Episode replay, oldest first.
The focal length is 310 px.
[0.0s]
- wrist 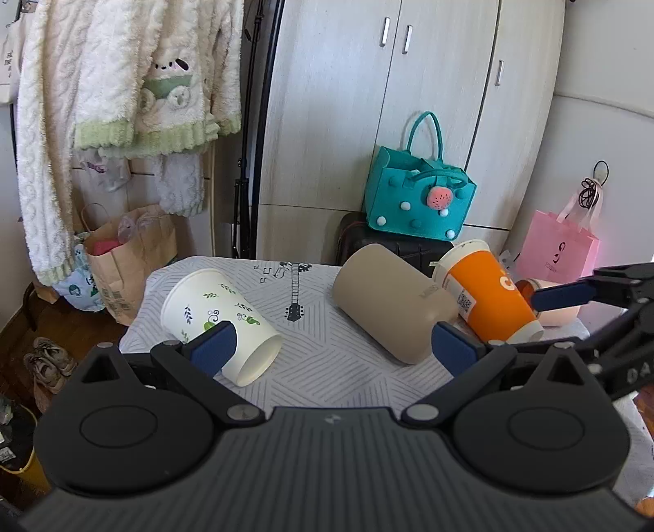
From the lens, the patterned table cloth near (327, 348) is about 27 cm away.
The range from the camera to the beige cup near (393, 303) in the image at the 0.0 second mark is 25 cm.
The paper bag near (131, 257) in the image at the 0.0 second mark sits 74 cm from the camera.
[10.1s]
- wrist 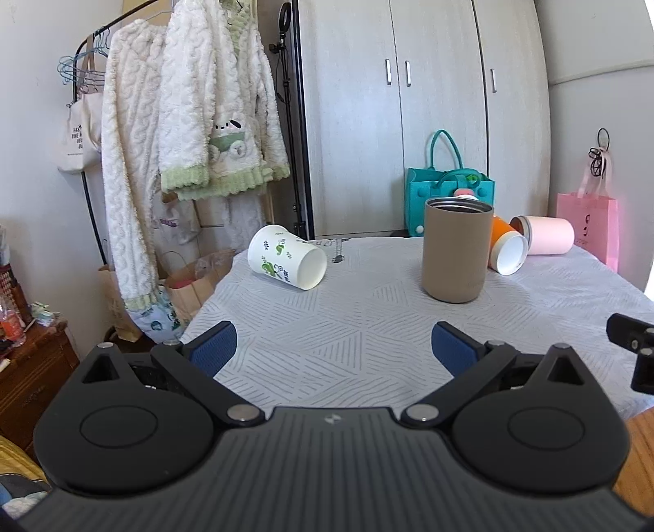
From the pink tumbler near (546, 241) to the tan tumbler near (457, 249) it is 23 cm.
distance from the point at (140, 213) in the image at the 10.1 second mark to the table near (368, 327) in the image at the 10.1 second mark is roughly 81 cm
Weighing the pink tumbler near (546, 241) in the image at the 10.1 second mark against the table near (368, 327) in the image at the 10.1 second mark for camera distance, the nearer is the table.
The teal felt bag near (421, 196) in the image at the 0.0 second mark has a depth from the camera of 80 cm.
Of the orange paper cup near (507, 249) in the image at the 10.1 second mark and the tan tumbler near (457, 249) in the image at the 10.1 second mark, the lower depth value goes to the tan tumbler.
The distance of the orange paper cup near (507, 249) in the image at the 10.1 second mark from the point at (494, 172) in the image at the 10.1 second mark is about 90 cm.
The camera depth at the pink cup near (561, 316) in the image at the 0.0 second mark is 32 cm.
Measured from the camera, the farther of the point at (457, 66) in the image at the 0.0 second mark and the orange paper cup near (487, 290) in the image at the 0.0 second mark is the point at (457, 66) in the image at the 0.0 second mark.
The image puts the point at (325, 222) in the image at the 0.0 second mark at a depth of 103 cm.
